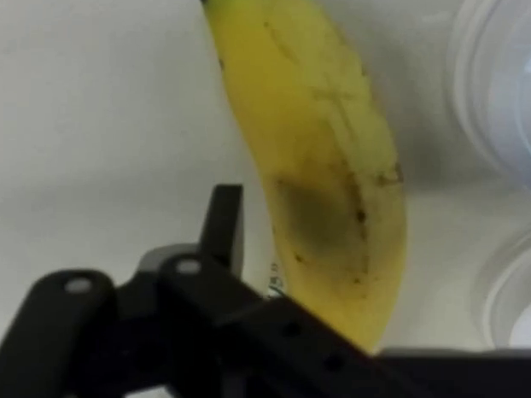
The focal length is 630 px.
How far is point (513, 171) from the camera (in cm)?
17.5
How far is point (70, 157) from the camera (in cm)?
20.2
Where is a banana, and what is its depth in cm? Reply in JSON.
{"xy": [312, 123], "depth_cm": 15.5}
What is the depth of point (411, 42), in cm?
16.8
